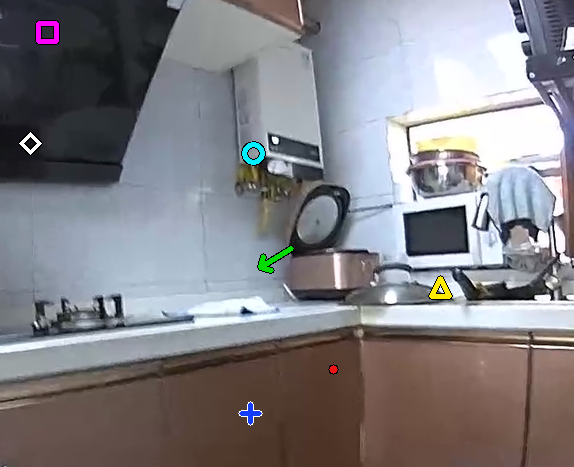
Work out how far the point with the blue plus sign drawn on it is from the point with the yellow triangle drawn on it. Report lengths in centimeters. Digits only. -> 95.1
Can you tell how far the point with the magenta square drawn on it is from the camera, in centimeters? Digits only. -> 94.8
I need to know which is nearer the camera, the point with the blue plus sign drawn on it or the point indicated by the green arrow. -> point with the blue plus sign drawn on it
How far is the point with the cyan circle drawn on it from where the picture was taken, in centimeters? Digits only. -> 172.4
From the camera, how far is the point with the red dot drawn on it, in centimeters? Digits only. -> 115.0
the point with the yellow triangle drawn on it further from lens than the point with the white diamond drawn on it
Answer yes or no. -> yes
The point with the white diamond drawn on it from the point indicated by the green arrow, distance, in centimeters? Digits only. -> 94.6
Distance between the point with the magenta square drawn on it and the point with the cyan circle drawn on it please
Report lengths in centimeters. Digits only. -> 89.1
